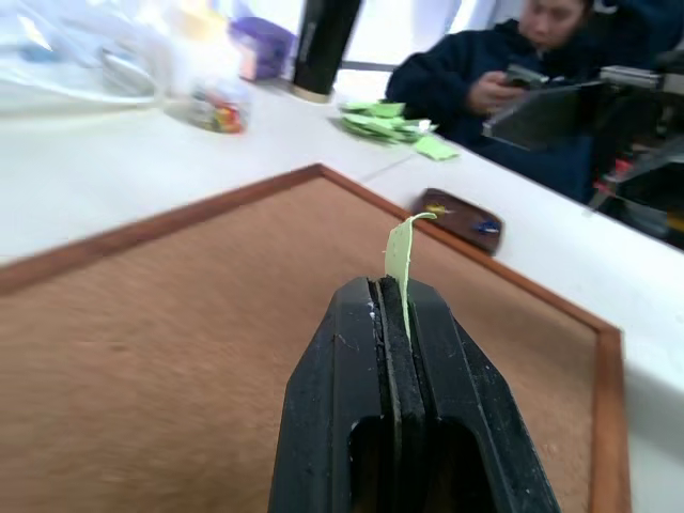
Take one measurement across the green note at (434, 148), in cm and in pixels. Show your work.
Actual size: about 5.8 cm
Opposite edges: (418, 140), (452, 157)
Apparent size = sqrt((452 - 418)^2 + (157 - 140)^2) = 38 px
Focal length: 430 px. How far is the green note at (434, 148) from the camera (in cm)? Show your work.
Depth = focal length * actual size / apparent size = 430 * 5.8 / 38 = 65.6 cm
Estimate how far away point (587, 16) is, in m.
0.870
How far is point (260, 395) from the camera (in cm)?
18.5
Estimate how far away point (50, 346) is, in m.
0.175
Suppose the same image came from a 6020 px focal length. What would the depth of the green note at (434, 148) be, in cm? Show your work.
Depth = focal length * actual size / apparent size = 6020 * 5.8 / 38 = 918.8 cm
